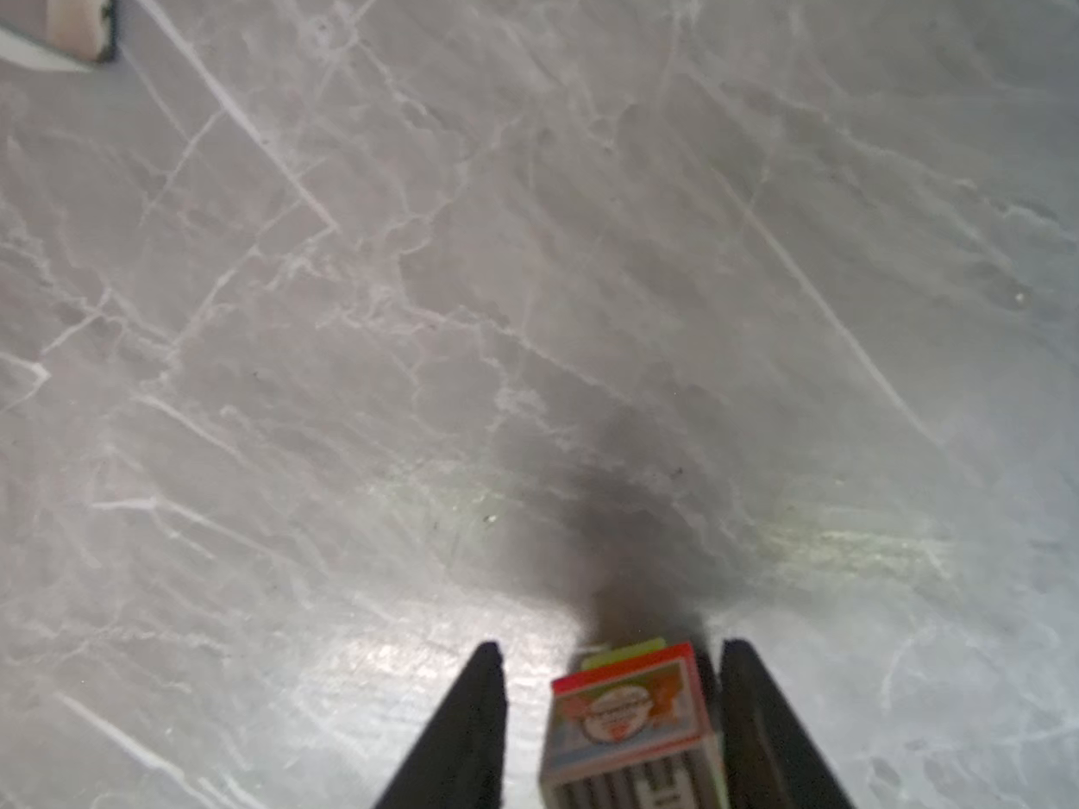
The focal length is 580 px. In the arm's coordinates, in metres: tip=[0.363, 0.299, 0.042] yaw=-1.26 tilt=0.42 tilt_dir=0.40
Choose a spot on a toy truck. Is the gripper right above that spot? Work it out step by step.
Toy truck: at (632, 742)
Spot straight below the gripper: (623, 595)
Offset right in the picture ≈ 0.003 m
Offset up in the picture ≈ -0.010 m
Picture right, in the arm's axes = (cos(yaw), sin(yaw)) = (cos(-1.26), sin(-1.26)) = (0.306, -0.952)
Picture up, in the arm's axes = (-sin(yaw), cos(yaw)) = (0.952, 0.306)
Move = offset right · picture right + offset up · picture up = 0.003 · (0.306, -0.952) + (-0.010) · (0.952, 0.306) = (-0.009, -0.006) m
Target = tip + move = (0.363, 0.299) + (-0.009, -0.006) = (0.354, 0.293) m
Length of the move = √((-0.009)² + (-0.006)²) = 0.011 m
Lined up (within 0.02 m)? 0.011 < 0.02, so yes
